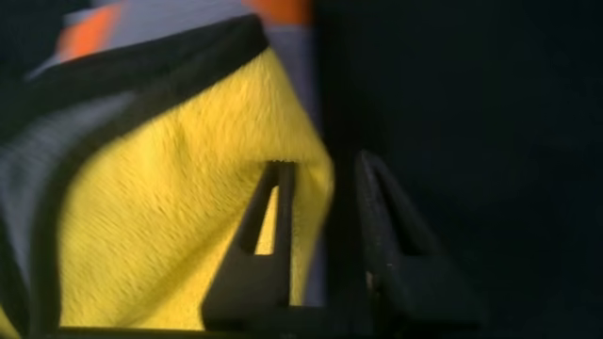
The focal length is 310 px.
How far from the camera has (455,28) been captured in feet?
0.543

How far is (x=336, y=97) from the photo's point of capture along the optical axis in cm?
17.8

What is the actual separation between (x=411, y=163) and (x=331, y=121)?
5.2cm

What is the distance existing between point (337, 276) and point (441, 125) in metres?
0.107

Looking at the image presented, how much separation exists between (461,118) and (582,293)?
4.73 inches

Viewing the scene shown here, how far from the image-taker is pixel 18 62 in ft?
0.652

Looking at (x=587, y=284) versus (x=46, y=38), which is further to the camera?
(x=46, y=38)

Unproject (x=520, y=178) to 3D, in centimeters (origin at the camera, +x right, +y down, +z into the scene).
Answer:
(12.4, 0.3, 16.9)

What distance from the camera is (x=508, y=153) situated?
0.169 metres

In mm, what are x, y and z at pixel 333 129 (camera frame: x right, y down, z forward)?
(20, -25, 179)

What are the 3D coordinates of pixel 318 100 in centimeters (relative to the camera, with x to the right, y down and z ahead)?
(1.1, -4.2, 17.8)

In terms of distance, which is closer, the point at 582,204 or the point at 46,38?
the point at 582,204

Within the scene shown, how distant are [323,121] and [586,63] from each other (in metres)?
0.140

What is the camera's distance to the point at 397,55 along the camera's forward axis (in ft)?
0.561

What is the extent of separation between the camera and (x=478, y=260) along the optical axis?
177mm

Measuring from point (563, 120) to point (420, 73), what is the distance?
0.262 feet

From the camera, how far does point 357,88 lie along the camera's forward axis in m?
0.176

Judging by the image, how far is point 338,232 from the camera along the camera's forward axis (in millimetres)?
184

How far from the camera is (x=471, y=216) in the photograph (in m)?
0.175
